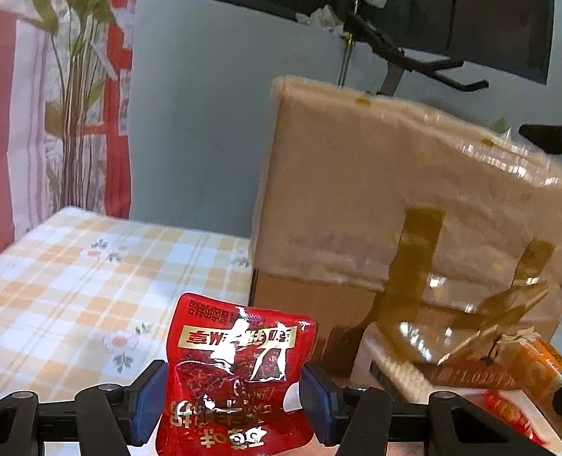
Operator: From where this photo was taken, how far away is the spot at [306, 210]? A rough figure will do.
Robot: 0.27 metres
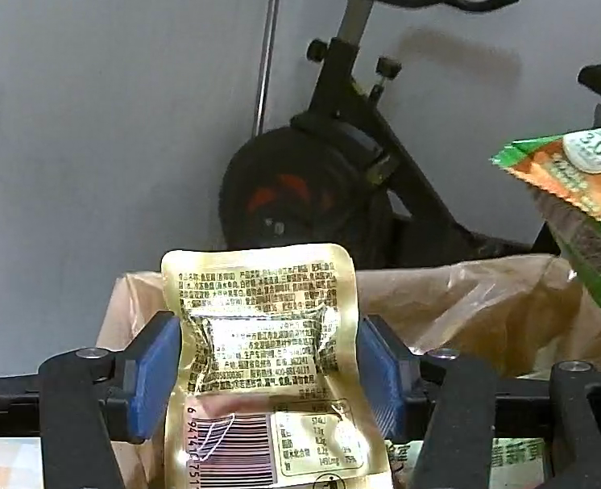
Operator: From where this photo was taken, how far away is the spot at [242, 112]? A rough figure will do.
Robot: 1.63 metres
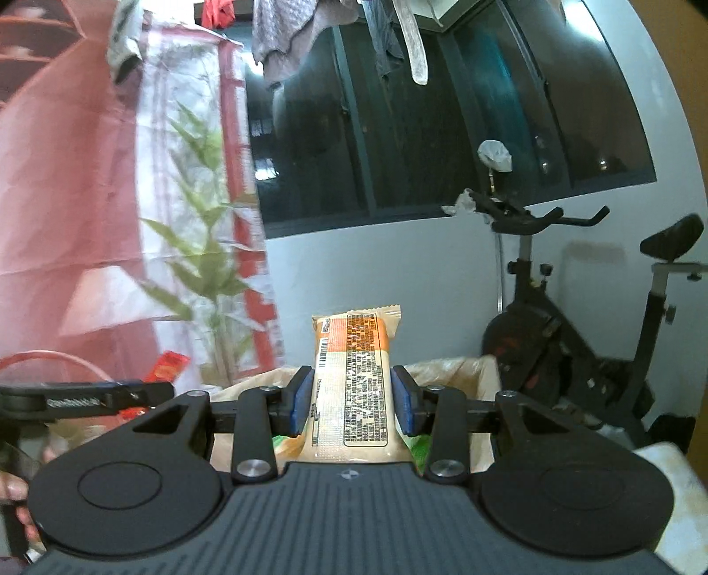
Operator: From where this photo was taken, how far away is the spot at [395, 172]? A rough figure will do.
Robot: 1.56 metres
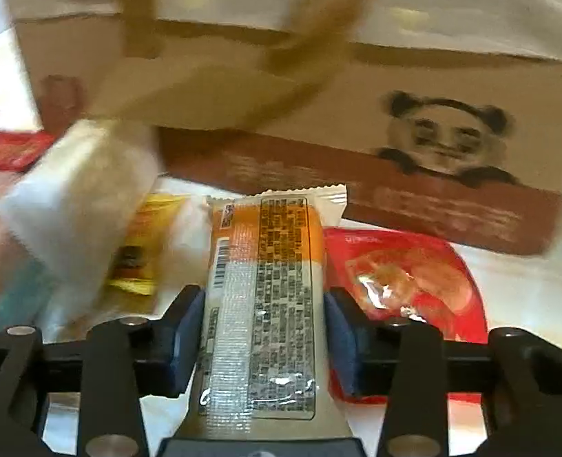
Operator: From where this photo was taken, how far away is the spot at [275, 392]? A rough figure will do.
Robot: 0.10 metres
